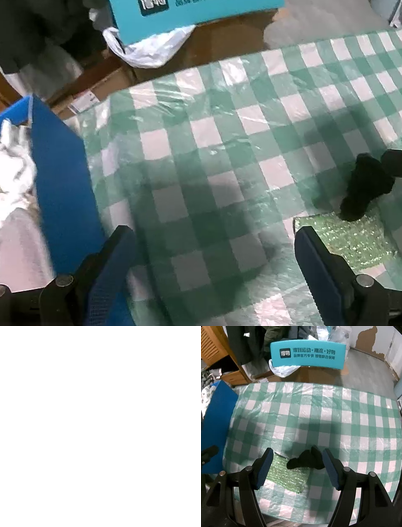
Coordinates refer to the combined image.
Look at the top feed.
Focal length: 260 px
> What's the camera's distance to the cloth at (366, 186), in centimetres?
22 centimetres
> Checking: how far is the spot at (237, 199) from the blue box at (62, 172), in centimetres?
18 centimetres
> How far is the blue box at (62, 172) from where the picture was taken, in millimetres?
211 millimetres
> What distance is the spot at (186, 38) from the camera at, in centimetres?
44 centimetres
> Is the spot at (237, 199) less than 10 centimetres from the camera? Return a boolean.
false
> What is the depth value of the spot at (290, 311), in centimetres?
21 centimetres
